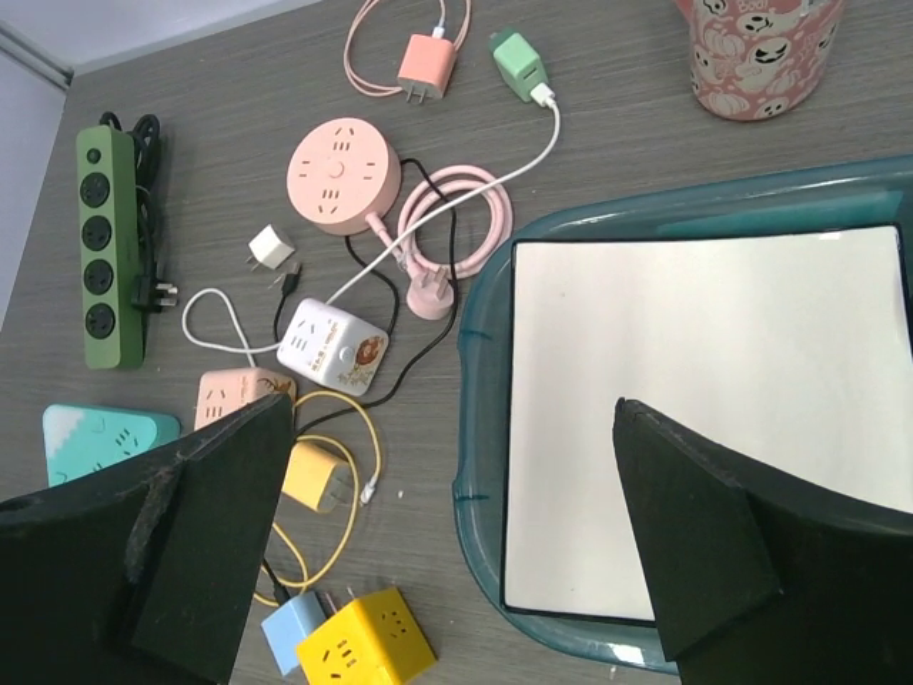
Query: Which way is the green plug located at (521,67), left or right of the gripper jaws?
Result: Looks like right.
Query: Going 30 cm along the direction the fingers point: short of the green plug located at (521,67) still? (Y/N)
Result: Y.
